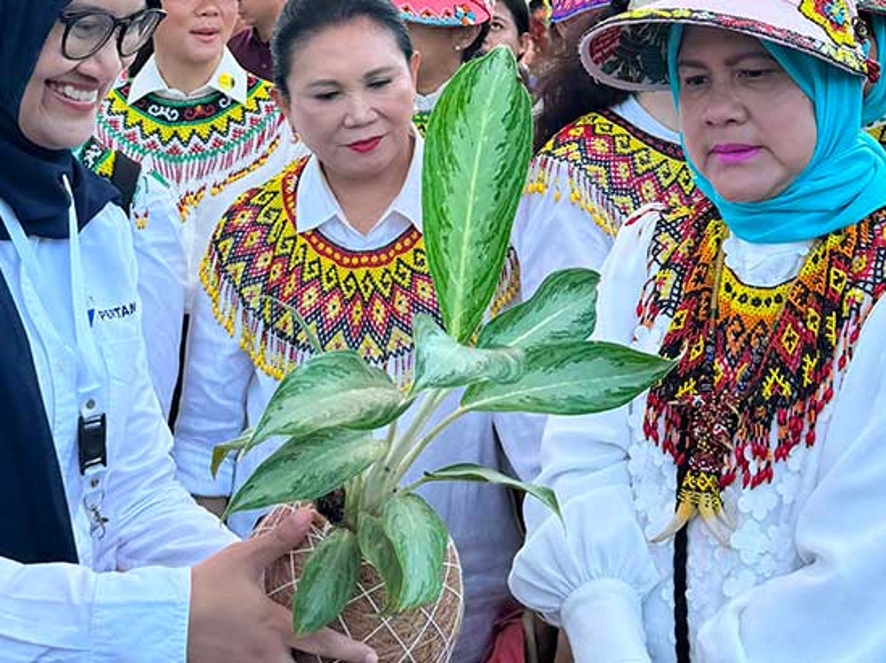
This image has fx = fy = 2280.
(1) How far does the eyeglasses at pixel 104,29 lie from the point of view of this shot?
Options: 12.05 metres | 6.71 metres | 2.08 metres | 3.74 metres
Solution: 2.08 metres
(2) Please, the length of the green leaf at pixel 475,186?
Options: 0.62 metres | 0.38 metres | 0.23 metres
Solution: 0.23 metres
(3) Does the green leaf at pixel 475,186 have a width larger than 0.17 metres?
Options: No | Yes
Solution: No
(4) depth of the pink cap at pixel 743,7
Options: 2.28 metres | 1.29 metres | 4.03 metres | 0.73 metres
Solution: 2.28 metres
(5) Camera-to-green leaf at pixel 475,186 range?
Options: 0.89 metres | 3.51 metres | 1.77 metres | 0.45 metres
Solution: 1.77 metres
